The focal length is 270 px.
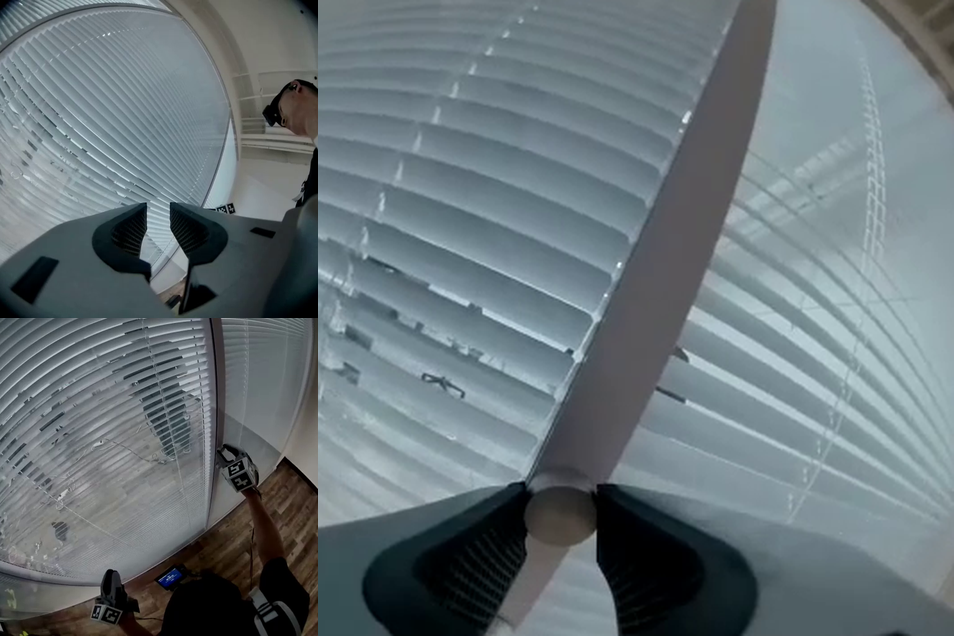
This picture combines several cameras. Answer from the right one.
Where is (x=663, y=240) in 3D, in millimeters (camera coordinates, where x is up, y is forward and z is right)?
(36, 127, 13)

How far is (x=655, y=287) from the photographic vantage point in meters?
0.12

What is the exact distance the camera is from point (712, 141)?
139 mm

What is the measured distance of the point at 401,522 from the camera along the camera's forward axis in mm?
42

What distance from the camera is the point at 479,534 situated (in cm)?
5.6

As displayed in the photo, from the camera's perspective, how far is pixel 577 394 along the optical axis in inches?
4.30

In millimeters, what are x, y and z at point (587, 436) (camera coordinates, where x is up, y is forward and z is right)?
(-51, 108, -19)

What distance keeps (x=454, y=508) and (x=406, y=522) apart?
0.02m

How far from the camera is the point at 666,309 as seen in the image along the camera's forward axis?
0.409 feet

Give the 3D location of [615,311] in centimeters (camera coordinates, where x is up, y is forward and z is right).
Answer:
(0.3, 11.7, -0.9)

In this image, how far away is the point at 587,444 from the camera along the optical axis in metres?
0.11

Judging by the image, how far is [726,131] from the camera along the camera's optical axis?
0.14 meters

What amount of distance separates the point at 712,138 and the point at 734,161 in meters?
0.02

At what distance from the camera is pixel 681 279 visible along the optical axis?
0.419ft
